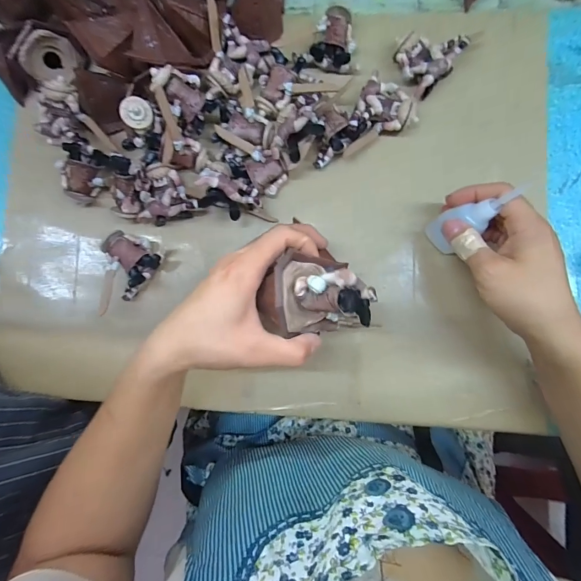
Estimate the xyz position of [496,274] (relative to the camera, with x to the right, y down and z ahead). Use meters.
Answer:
(0.150, -0.012, 0.260)

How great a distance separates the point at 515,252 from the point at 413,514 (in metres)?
0.188

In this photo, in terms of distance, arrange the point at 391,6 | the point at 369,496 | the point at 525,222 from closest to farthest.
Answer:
the point at 369,496
the point at 525,222
the point at 391,6

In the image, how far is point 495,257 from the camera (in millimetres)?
265

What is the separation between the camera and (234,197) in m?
0.313

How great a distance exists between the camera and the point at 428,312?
338 millimetres

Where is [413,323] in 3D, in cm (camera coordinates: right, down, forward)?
(11.7, 3.0, 33.9)

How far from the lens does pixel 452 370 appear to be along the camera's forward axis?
326mm

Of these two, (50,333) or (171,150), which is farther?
(50,333)

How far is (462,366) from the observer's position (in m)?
0.326

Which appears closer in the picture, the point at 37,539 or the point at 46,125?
the point at 37,539

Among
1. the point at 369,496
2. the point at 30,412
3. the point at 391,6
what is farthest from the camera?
the point at 391,6

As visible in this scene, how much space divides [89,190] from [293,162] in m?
0.208

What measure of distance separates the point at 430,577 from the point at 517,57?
0.433 meters

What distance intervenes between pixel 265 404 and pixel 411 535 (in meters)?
0.187

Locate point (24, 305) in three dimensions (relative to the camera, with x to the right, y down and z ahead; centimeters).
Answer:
(-27.8, 1.5, 36.8)

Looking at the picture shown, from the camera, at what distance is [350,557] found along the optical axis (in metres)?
0.180

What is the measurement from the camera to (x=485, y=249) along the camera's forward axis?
0.276 m

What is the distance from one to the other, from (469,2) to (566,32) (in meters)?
0.095

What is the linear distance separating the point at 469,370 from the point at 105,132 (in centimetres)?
42.2

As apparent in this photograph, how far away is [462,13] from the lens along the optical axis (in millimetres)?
350

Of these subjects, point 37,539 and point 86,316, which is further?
point 86,316

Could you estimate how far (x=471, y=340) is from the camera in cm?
33.0
